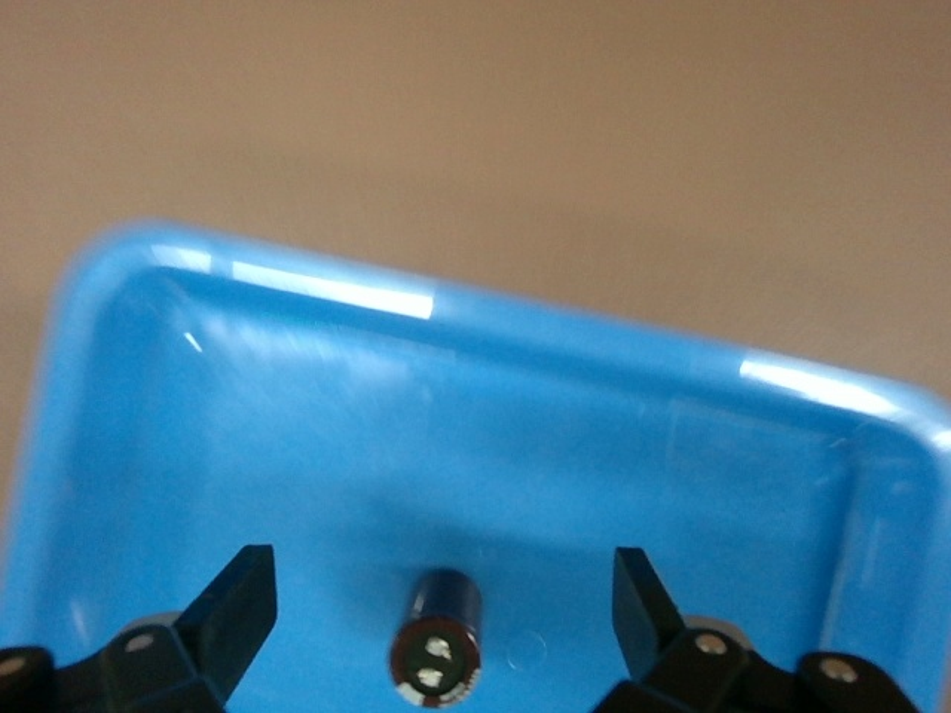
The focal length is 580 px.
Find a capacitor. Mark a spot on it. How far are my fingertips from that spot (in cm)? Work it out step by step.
Where the fingertips would meet: pixel (444, 580), depth ~ 16.4 cm
Capacitor: pixel (434, 654), depth ~ 15.9 cm
Ahead = object depth - fingertip depth = 15.9 - 16.4 = -0.5 cm
Right of the fingertips ~ -0.2 cm
Down from the fingertips ~ 1.9 cm
Straight-line distance = sqrt(ahead**2 + right**2 + down**2) = sqrt((-0.5)**2 + (-0.2)**2 + 1.9**2) = 2.0 cm
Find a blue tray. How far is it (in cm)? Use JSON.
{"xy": [375, 422], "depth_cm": 22.0}
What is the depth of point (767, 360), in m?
0.20
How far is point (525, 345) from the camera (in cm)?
21.4
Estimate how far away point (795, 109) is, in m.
0.21
